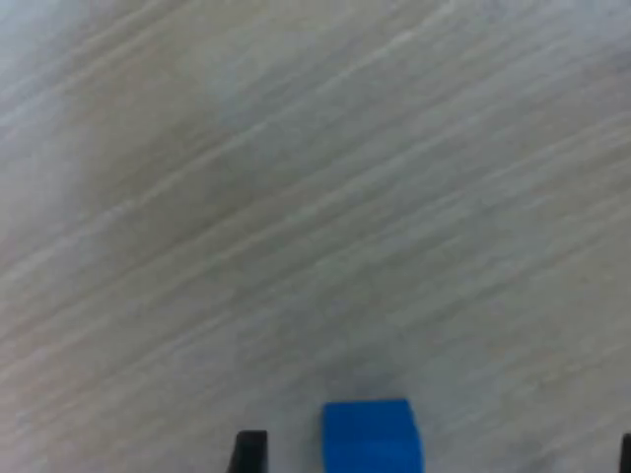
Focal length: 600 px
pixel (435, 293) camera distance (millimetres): 173
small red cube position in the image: small red cube not found
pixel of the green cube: green cube not found
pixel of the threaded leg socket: no threaded leg socket visible
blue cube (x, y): (372, 437)
